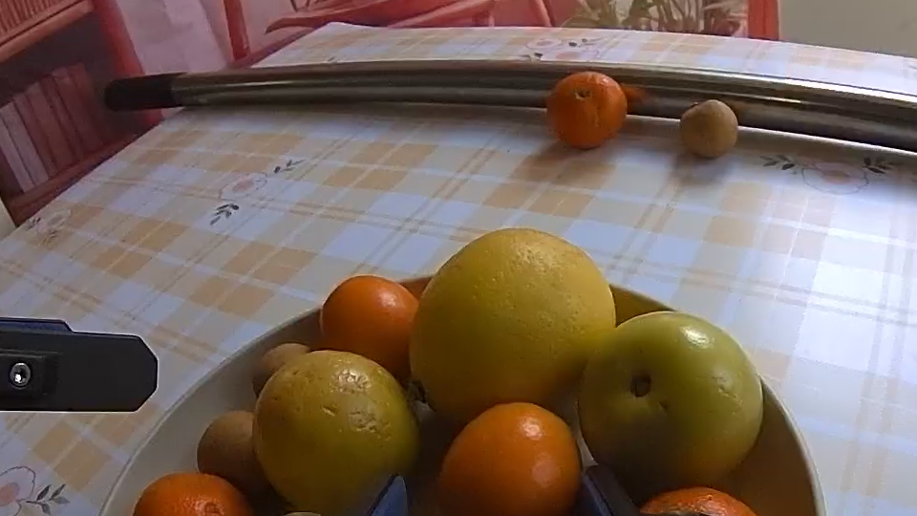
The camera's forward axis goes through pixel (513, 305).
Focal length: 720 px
Using the camera axes x right, y down, z forward, what are the x, y, z coordinates of the large yellow citrus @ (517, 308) in centimeters?
(0.7, -0.3, 18.6)
Provide the 3D position vector of the kiwi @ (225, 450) in the camera's frame, axes x right, y down, z forward, in centimeters.
(-8.0, 3.9, 20.2)
Write the position of the green apple relative to the camera as x, y, z, in centimeters, using the axes x right, y down, z forward.
(4.1, 1.7, 16.1)
Report the vector from the camera to the tangerine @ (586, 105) as three numbers in centimeters, with axes x right, y down, z forward.
(4.5, -10.3, 33.0)
